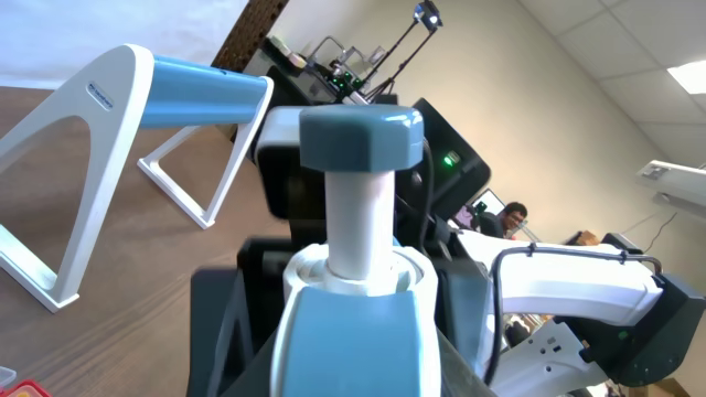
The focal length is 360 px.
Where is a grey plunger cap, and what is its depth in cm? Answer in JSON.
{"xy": [359, 138], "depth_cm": 6.9}
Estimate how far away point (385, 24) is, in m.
4.348
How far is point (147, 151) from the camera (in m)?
0.690
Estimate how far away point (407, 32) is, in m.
4.080
